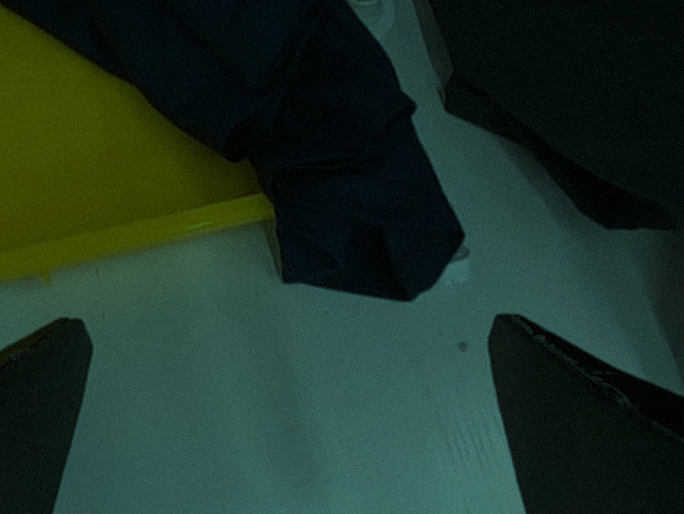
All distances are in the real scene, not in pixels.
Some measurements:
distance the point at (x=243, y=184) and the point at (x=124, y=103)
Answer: about 90 millimetres
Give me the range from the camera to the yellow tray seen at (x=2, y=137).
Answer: about 396 millimetres
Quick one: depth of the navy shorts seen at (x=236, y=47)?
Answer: about 365 millimetres
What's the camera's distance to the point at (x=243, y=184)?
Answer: about 412 millimetres
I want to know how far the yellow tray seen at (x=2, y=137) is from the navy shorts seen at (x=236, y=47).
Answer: about 153 millimetres
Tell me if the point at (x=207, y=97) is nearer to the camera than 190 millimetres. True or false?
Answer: false
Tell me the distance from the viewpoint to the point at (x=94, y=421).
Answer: about 361 millimetres
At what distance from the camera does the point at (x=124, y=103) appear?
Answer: about 416 millimetres
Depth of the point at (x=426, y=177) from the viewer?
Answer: about 361 millimetres
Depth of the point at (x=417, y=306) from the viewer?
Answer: about 414 millimetres
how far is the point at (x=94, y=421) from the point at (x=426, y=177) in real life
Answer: about 217 millimetres
